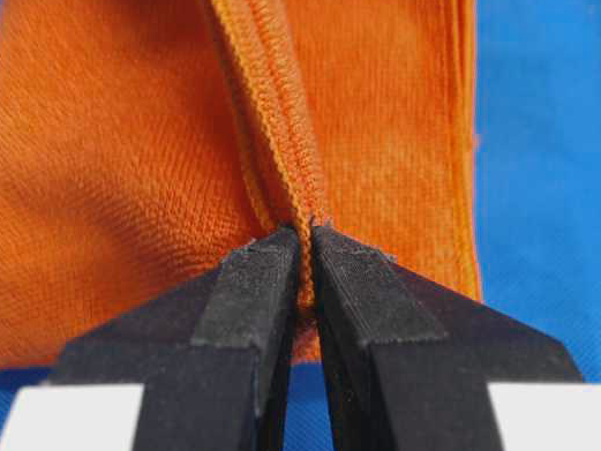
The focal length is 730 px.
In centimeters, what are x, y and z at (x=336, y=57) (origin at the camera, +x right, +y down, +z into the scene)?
(1.1, -5.1, 22.1)

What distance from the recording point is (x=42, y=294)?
192 mm

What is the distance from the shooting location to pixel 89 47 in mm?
203

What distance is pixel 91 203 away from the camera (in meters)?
0.189

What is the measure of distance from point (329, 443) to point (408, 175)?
0.080 meters

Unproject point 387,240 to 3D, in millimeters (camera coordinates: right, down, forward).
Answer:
(24, 4, 202)

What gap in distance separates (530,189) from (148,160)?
116 mm

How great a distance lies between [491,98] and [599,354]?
3.29 inches

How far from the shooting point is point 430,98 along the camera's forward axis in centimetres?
21.8

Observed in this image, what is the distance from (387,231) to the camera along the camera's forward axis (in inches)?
7.98

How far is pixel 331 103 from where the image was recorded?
0.216 m

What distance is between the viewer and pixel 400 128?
0.213 metres

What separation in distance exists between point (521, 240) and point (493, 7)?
0.078 metres

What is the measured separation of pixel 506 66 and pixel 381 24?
4.4 centimetres

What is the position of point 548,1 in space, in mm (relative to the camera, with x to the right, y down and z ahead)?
(81, -73, 242)

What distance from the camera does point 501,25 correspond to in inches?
9.41

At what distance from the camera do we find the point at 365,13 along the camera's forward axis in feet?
0.742

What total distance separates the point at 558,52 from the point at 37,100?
0.161 meters
